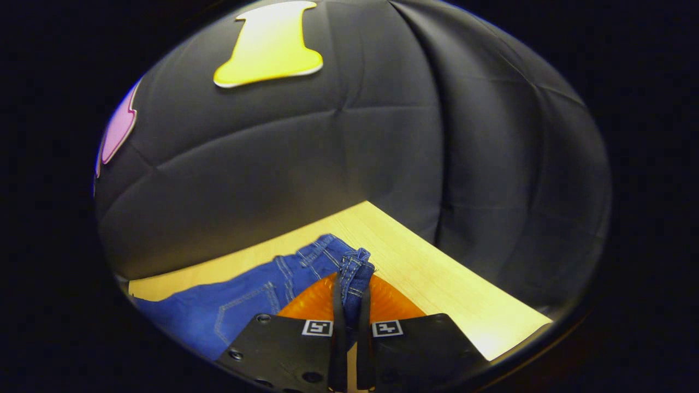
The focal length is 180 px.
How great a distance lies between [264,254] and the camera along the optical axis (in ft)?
0.90

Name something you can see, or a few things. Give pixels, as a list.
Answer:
- waist (355, 267)

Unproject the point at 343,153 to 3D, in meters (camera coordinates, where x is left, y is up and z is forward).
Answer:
(0.011, 0.087, 0.274)

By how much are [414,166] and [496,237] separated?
38.5cm

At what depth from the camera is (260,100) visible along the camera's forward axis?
0.17 m

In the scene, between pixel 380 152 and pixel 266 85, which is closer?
pixel 266 85

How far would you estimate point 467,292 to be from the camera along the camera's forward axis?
0.17 m

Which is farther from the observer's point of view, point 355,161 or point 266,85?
point 355,161

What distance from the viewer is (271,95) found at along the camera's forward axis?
17.4 cm

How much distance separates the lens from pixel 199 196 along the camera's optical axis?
0.626 ft

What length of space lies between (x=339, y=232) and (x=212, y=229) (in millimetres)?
232

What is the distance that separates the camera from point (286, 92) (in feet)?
0.59

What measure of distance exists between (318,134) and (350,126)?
5.4 centimetres

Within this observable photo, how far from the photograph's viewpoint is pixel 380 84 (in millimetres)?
231

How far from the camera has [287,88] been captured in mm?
178

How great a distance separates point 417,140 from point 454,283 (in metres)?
0.31

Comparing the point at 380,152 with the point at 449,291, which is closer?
the point at 449,291

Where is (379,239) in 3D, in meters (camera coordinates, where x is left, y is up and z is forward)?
(-0.048, -0.072, 0.278)
